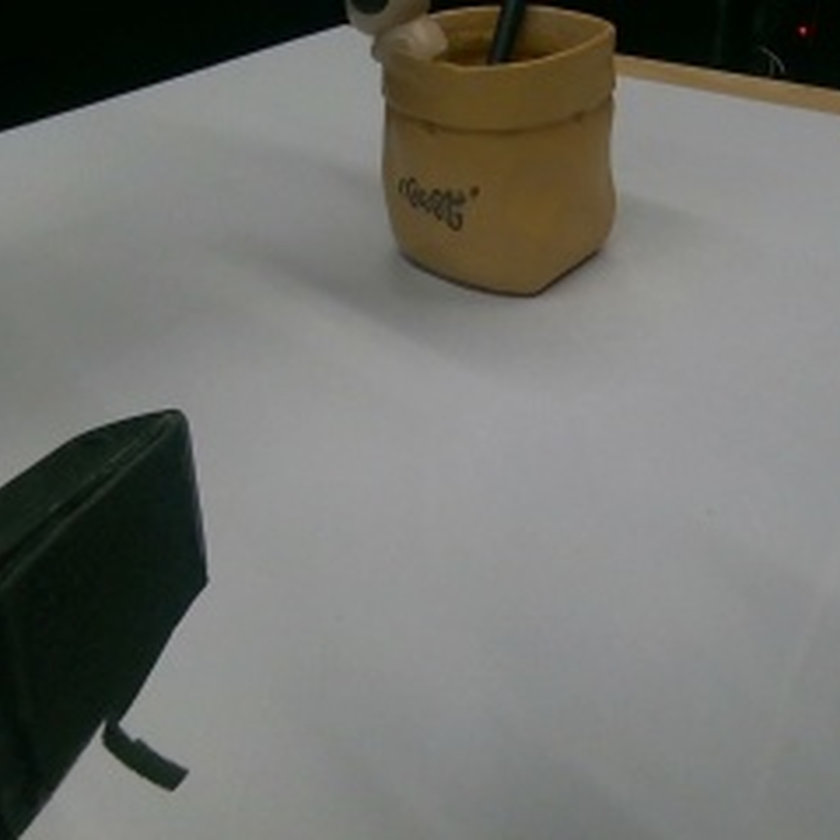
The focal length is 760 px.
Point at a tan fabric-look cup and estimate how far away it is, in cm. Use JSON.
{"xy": [498, 180], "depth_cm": 23.7}
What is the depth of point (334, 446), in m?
0.212
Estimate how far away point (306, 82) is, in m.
0.482
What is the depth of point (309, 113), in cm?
43.5
